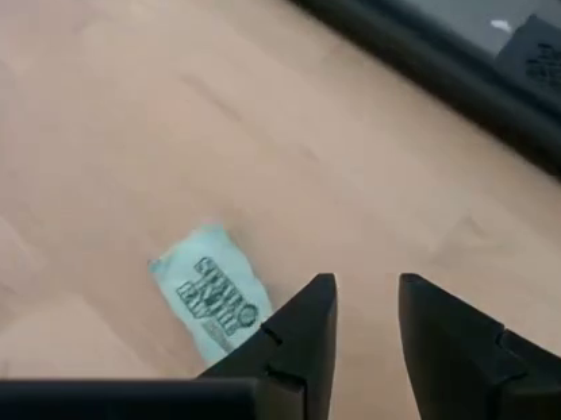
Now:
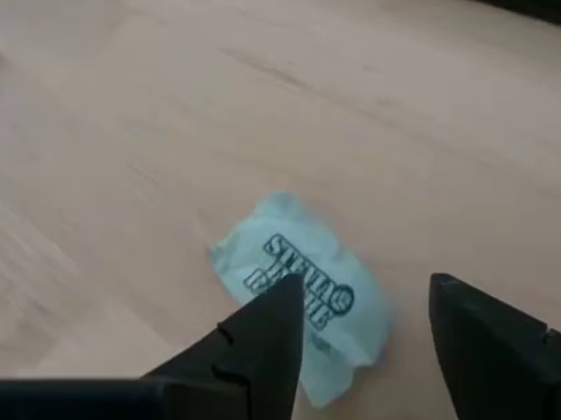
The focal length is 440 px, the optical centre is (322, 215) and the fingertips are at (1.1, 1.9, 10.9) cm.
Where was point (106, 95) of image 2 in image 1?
[70, 98]
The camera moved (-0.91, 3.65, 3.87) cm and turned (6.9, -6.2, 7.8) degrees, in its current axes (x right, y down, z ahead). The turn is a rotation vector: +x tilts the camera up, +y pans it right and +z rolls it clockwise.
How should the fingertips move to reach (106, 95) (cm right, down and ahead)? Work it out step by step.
In image 1: (70, 98)
Lens distortion: small
With the camera's turn undone = (70, 98) rotated by (-6.9, 6.2, -7.8) degrees = (125, 187)
Disparity in y = 187 - 95 = 92 px
Pixels from centre = 187 - 215 = -28 px
Depth = (focal length · move down - pixels from centre · move ahead) / disparity = (440 · 3.65 - (-28) · 3.87) / 92 = (1606 - (-108.36)) / 92 = 1714.36 / 92 = 18.6 cm
Right of the camera ≈ -9.3 cm
Down from the camera ≈ -5.2 cm
Offset = (right, down, depth) - fingertips = (-9.3, -5.2, 18.6) - (1.1, 1.9, 10.9) = (-10.4, -7.1, 7.7) cm
If I closed now, would that point be between the fingertips? no
